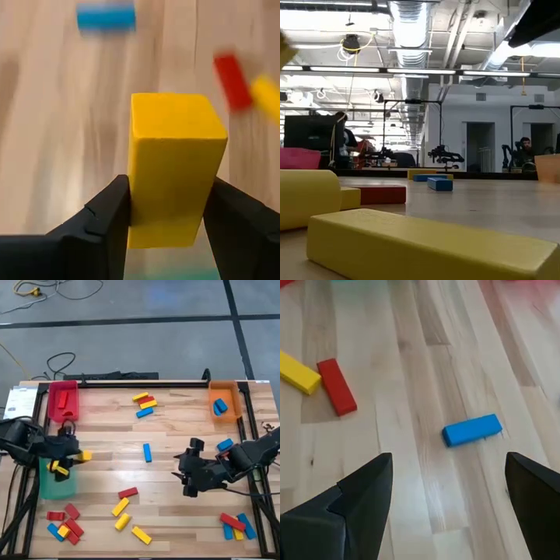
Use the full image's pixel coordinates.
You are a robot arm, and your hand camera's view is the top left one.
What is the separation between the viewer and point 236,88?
299 mm

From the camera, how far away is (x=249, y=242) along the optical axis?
0.203 feet

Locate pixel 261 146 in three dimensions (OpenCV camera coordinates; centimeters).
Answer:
(14.2, 0.8, 29.3)

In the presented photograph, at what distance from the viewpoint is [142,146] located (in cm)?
7.7

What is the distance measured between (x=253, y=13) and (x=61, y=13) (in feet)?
0.871

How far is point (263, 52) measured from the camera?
0.330m

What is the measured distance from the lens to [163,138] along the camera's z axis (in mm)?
75

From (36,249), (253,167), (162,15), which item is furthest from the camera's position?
(162,15)

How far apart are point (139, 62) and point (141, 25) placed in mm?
58

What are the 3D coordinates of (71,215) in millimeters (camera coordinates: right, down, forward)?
(-74, 81, 269)

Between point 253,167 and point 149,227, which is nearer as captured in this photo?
point 149,227

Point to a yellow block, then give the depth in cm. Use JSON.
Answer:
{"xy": [173, 168], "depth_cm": 8.1}

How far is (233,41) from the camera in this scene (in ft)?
1.095

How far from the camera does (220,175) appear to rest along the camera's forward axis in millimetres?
283

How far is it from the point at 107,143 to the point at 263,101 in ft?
0.621

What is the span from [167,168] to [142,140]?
1.3 centimetres

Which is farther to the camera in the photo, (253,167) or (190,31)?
(190,31)

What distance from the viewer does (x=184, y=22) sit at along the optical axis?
341 millimetres
